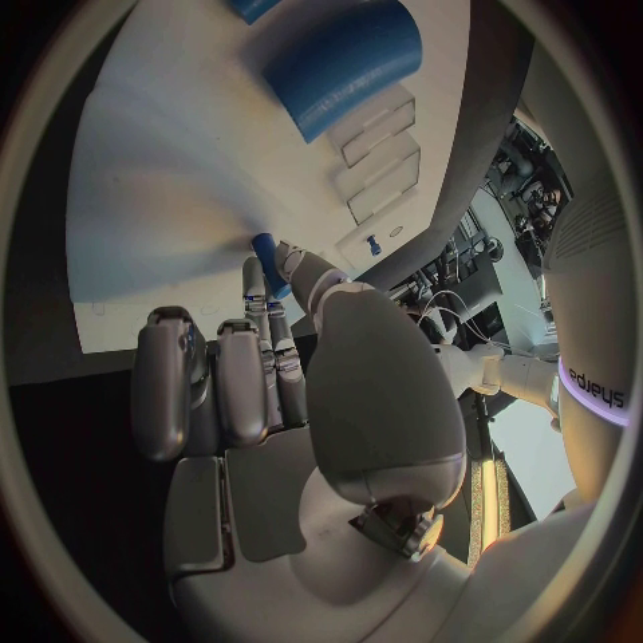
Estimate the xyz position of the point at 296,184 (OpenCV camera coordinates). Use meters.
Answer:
(-0.014, -0.076, 0.111)

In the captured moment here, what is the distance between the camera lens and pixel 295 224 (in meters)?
0.15

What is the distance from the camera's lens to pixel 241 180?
90 mm

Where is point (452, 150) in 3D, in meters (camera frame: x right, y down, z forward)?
(0.148, -0.149, 0.129)

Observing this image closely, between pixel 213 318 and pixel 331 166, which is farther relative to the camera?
pixel 213 318

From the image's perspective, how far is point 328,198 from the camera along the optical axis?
137 mm

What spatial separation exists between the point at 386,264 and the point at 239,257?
0.33 metres

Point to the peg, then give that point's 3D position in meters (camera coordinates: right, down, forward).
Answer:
[267, 256], at (-0.037, -0.039, 0.130)

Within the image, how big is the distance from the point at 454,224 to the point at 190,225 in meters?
0.53

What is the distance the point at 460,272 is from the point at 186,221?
174.2cm

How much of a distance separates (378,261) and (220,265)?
29.0cm

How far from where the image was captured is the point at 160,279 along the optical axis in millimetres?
110

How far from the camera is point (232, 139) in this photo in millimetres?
67

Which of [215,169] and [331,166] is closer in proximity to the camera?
[215,169]

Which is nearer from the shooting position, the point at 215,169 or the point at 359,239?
the point at 215,169

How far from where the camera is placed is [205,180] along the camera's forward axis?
0.08m

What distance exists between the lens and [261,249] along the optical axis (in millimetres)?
131

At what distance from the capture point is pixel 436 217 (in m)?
0.28
